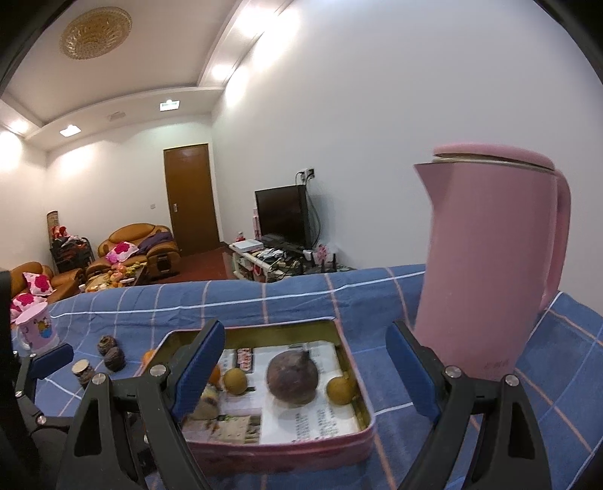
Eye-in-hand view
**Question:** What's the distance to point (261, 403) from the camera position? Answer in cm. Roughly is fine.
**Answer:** The camera is 19 cm from point (261, 403).

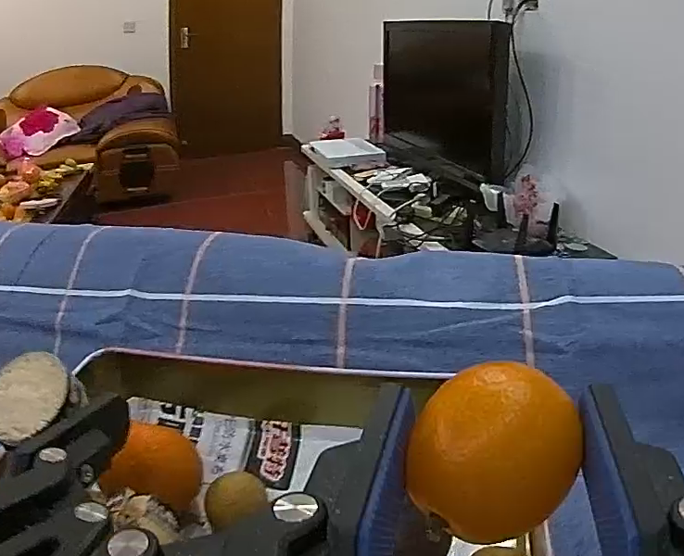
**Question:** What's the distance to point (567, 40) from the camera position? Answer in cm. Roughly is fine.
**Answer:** The camera is 130 cm from point (567, 40).

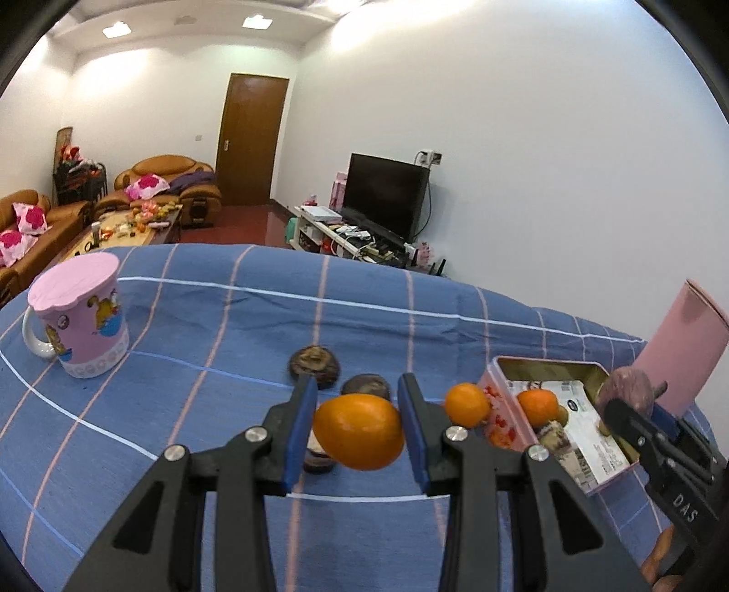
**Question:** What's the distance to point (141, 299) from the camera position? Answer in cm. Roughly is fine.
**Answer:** The camera is 24 cm from point (141, 299).

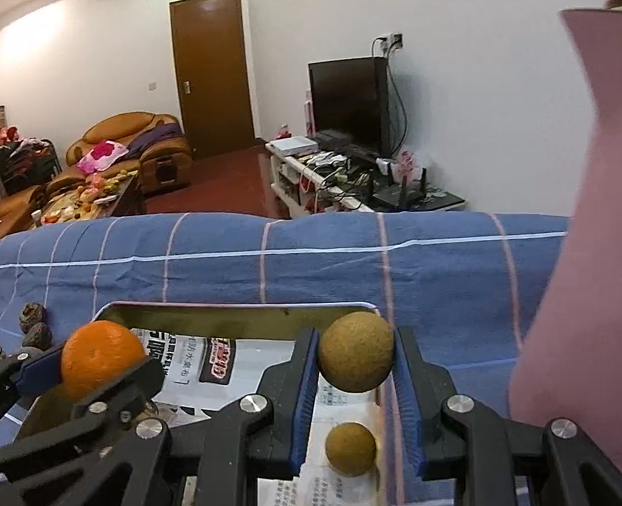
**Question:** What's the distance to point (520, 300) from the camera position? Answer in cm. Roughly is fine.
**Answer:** The camera is 21 cm from point (520, 300).

